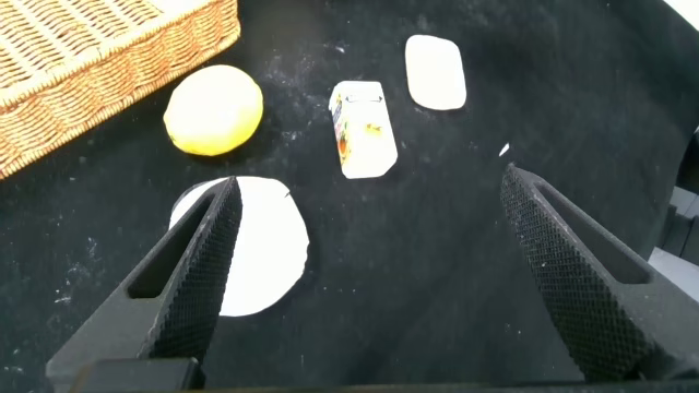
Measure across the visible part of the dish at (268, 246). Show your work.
Physical span ≈ 10.1 cm
Opposite edges: (260, 311), (276, 181)
Span in pixels = √((276 − 260)² + (311 − 181)²) = 131 px
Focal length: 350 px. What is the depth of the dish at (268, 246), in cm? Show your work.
Depth = focal length × physical span / span in pixels = 350 × 10.1 / 131 = 27.0 cm
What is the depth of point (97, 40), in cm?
30.6
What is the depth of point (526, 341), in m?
0.317
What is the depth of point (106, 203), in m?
0.270
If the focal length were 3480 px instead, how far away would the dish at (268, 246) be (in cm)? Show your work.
Depth = focal length × physical span / span in pixels = 3480 × 10.1 / 131 = 268.3 cm
